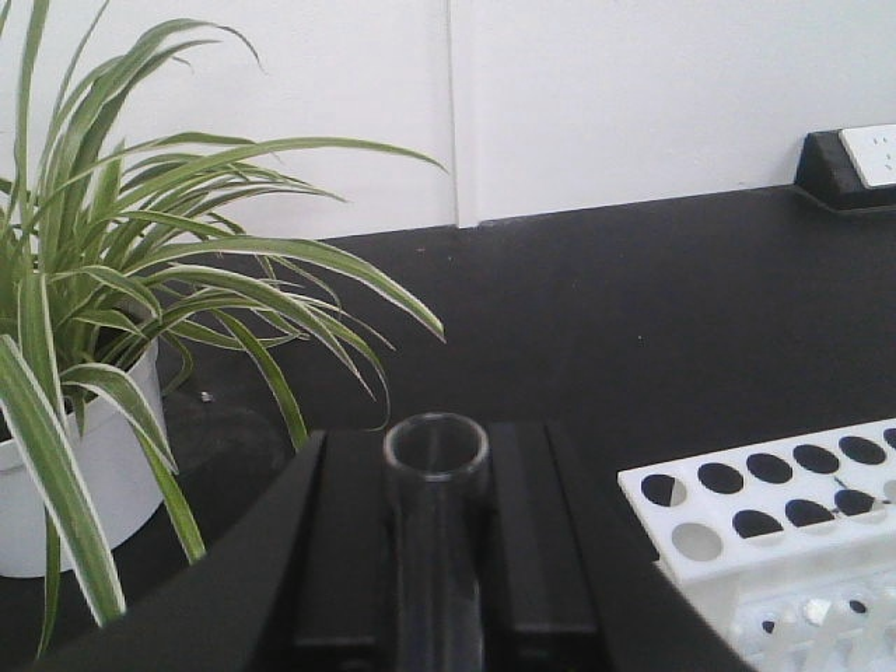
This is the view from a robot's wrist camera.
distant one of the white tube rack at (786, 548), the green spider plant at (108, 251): green spider plant
